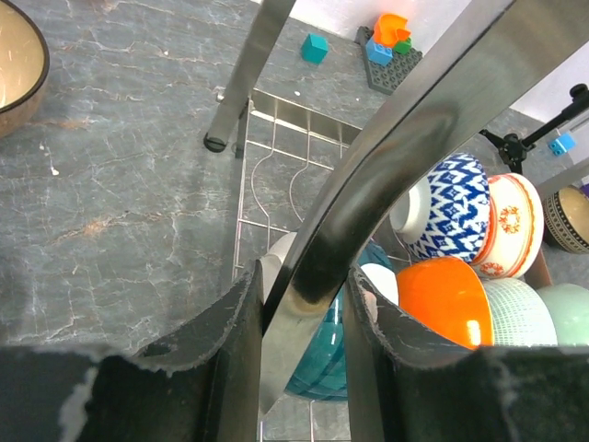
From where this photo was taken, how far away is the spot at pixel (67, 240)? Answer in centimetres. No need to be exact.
31 cm from the camera.
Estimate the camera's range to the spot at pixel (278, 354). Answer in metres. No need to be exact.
It's roughly 0.14 m from the lens.
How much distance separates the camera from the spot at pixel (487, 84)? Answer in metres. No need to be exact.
The spot at pixel (487, 84) sits about 0.08 m away.
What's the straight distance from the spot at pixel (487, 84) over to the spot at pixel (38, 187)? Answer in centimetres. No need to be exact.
33 cm
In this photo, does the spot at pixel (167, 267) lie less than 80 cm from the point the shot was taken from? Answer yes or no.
yes
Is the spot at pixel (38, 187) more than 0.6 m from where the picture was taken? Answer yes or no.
no
